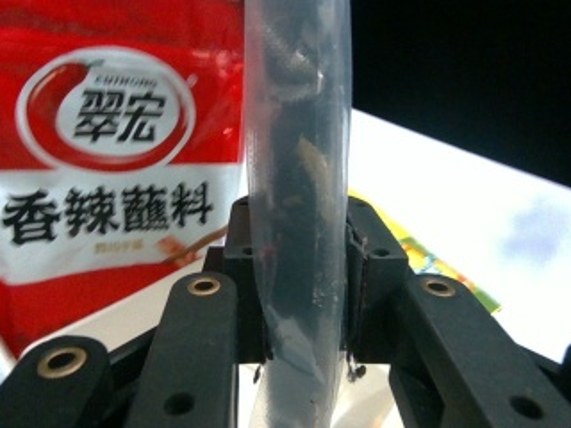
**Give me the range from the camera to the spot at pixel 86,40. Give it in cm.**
15.1 centimetres

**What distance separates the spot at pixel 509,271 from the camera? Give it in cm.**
38.2 centimetres

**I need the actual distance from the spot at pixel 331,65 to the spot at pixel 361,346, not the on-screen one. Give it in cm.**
5.6 centimetres

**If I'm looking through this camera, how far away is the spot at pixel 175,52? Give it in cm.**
17.4 centimetres

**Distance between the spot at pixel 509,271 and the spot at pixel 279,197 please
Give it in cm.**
38.5 centimetres

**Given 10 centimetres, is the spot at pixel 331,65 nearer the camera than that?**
Yes

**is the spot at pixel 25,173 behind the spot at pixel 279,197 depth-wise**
Yes

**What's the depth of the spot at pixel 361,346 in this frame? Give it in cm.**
8.2 centimetres

